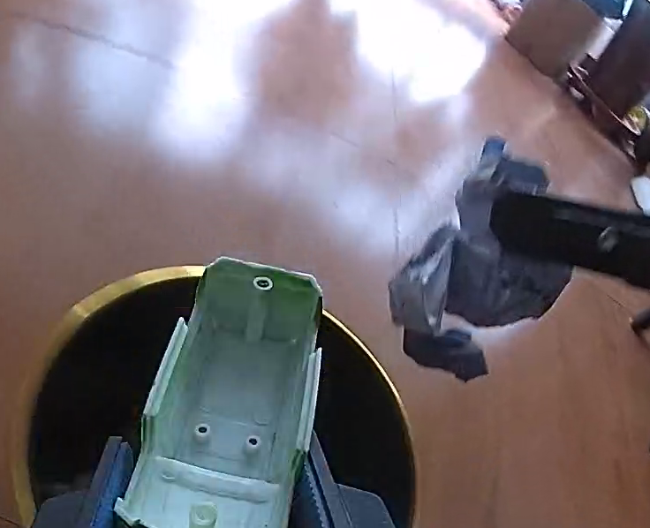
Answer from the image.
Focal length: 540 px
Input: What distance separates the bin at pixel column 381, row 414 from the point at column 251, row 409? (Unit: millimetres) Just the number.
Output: 262
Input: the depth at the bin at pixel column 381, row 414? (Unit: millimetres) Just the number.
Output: 363
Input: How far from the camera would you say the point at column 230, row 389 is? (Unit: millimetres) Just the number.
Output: 120
